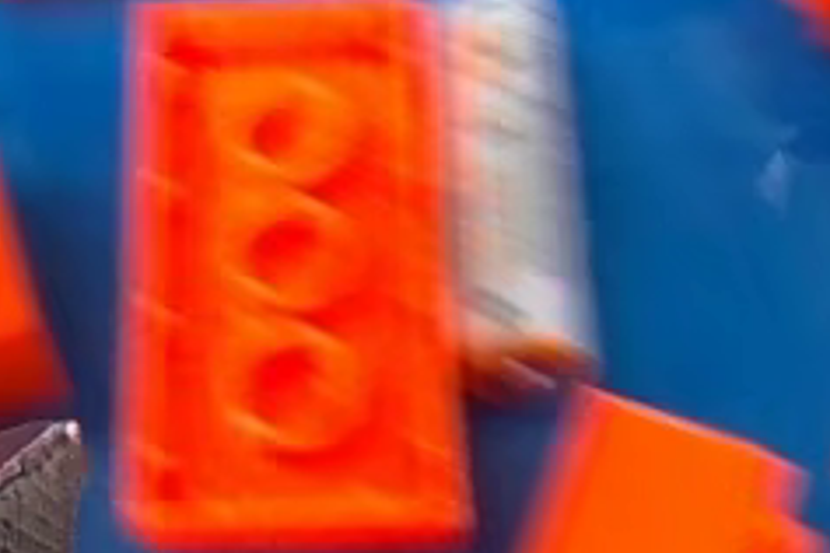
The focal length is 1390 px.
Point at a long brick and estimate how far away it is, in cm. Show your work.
Location: (285, 271)
Edges: (124, 274), (450, 274)
Size in pixels = 450 - 124 = 326 px
Actual size ≈ 3.5 cm
Distance = focal length * actual size / size in pixels = 1390 * 3.5 / 326 = 14.9 cm
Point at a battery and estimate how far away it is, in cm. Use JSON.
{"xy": [513, 169], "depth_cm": 15.5}
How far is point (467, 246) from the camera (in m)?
0.151
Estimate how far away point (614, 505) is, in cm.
13.6
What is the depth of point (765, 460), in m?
0.136
